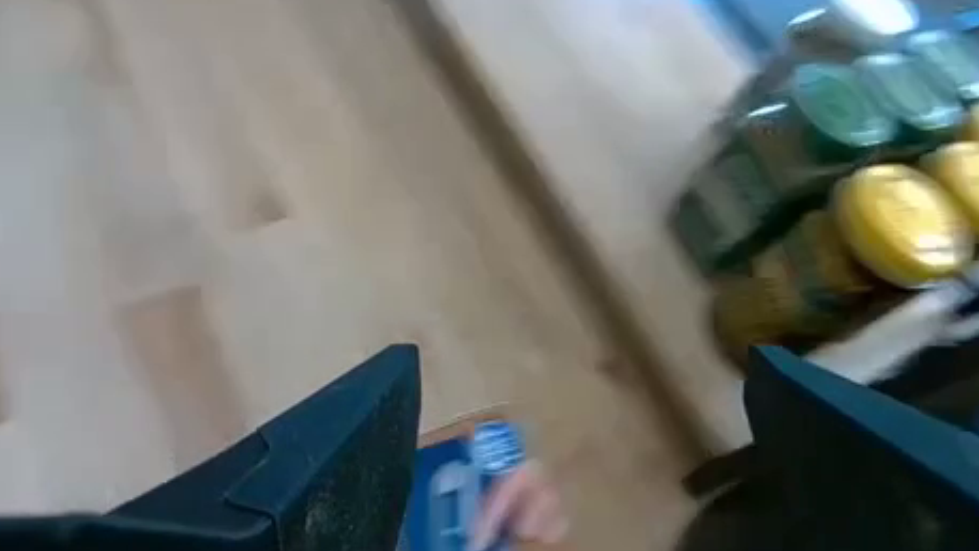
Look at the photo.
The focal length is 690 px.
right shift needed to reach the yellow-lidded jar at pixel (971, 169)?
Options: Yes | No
Yes
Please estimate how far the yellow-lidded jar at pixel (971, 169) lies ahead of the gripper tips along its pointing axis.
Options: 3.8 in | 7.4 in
7.4 in
